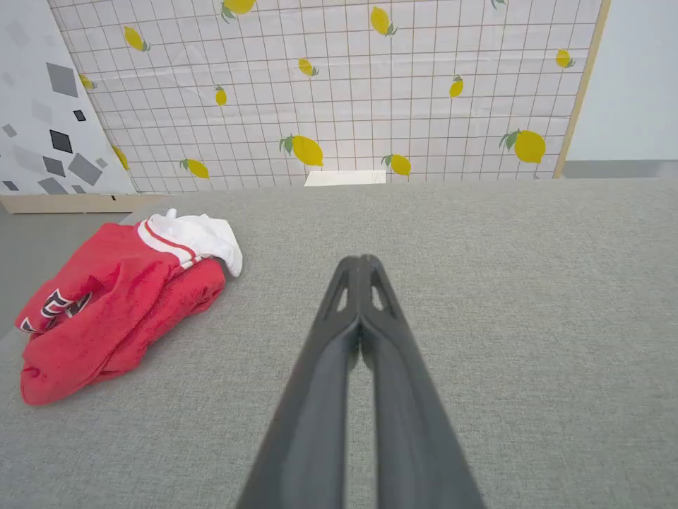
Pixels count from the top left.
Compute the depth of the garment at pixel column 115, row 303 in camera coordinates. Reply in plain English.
Close to 233 millimeters.
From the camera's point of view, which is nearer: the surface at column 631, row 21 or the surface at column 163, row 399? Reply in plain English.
The surface at column 163, row 399 is closer to the camera.
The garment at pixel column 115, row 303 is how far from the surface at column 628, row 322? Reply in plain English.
They're about 362 millimeters apart.
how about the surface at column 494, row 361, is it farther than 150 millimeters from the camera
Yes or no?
Yes
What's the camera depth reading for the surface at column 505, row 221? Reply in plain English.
The depth is 351 millimeters.
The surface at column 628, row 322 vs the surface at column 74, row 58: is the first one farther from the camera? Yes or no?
No
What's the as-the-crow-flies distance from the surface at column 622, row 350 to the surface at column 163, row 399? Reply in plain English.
About 315 millimeters, straight-line.
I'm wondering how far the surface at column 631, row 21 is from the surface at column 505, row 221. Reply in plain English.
Approximately 928 millimeters.
